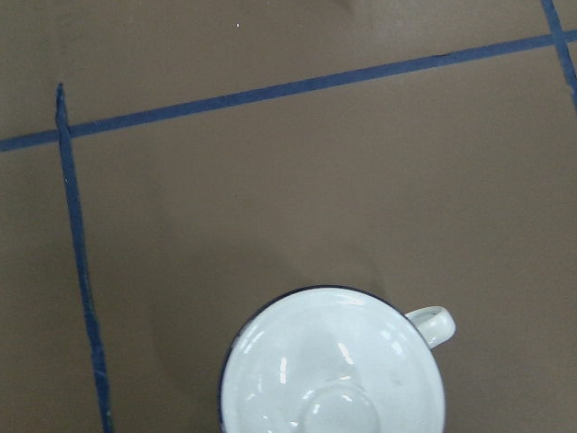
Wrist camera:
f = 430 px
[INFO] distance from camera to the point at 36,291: 31.4 cm
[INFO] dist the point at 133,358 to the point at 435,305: 22.4 cm
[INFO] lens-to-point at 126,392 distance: 30.6 cm
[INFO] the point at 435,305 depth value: 31.5 cm
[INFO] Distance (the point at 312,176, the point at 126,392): 20.8 cm
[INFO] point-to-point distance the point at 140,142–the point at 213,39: 10.1 cm
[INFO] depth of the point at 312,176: 32.6 cm
